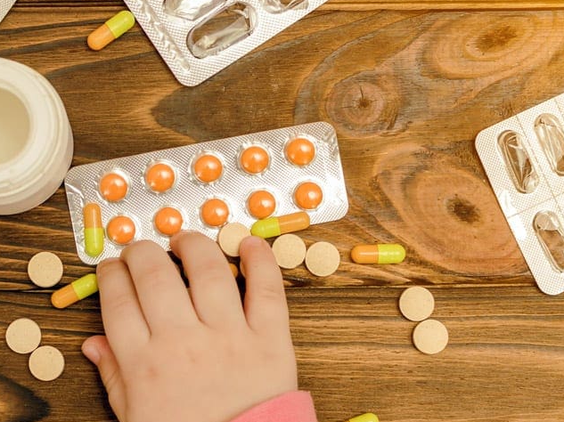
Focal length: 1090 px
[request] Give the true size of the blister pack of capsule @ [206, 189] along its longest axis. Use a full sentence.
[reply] The span of the blister pack of capsule @ [206, 189] along its longest direction is 9.0cm.
